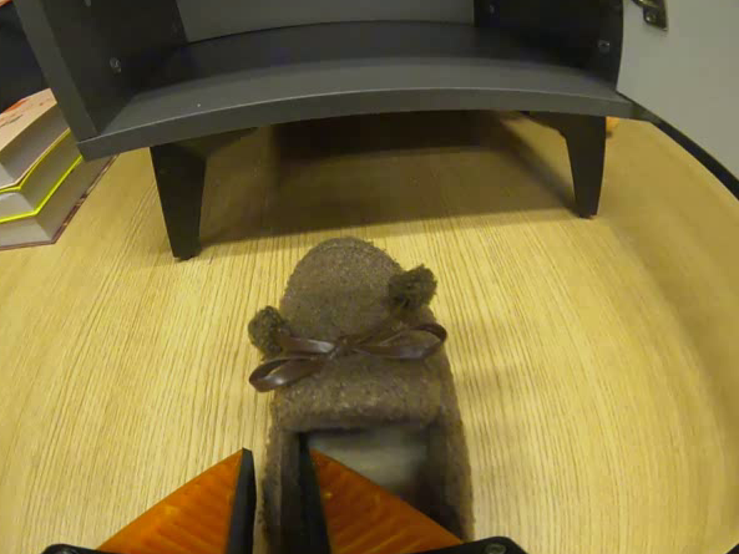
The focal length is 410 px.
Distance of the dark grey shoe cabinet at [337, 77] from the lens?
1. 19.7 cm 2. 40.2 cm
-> 1.
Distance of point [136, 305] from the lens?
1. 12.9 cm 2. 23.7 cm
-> 2.
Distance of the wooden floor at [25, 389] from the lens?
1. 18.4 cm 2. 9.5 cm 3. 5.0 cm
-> 1.
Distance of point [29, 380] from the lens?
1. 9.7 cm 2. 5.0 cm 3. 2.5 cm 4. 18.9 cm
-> 4.
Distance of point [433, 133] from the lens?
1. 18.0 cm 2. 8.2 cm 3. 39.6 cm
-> 3.
